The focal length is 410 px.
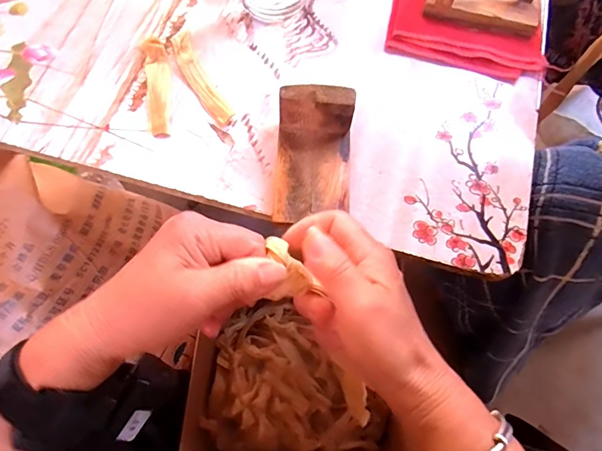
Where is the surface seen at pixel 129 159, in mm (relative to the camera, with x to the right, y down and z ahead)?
(-153, -59, 366)

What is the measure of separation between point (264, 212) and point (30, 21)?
324 mm

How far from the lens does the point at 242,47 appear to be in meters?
0.416

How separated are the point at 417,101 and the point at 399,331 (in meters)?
0.257

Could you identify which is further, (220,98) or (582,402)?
(582,402)

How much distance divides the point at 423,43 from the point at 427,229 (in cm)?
20.0

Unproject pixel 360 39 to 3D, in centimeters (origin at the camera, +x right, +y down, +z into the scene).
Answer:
(6.1, -19.2, 42.0)

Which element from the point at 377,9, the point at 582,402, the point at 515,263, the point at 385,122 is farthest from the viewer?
the point at 582,402

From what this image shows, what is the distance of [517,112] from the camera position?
0.391m

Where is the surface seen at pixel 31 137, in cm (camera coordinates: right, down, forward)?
(-24.6, -8.1, 37.3)

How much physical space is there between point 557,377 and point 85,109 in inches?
32.33

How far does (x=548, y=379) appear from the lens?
715 millimetres

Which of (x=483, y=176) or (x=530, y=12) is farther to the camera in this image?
(x=530, y=12)

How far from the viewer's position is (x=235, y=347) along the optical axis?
658mm

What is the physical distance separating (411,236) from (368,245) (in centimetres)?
10.7

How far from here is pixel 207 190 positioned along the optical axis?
356 millimetres

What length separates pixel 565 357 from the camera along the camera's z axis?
73.3cm

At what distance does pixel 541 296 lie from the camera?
44.4 cm

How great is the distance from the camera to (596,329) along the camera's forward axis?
0.754 m

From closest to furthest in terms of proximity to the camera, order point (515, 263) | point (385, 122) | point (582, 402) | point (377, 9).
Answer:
point (515, 263)
point (385, 122)
point (377, 9)
point (582, 402)

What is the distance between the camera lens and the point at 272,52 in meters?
0.414

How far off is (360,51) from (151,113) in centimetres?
21.5
